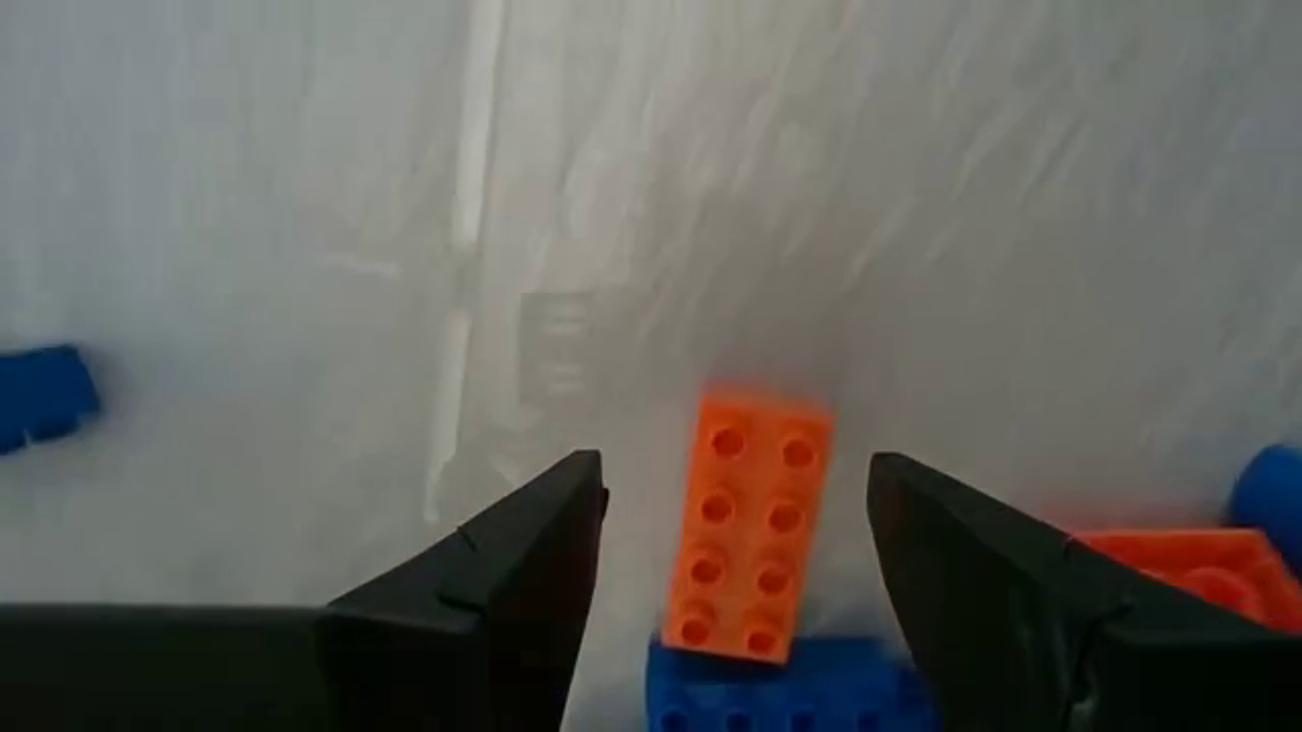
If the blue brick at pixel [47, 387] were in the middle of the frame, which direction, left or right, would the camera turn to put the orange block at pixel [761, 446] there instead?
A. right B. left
A
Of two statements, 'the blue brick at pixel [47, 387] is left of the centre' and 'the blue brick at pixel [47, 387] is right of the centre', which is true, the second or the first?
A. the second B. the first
B
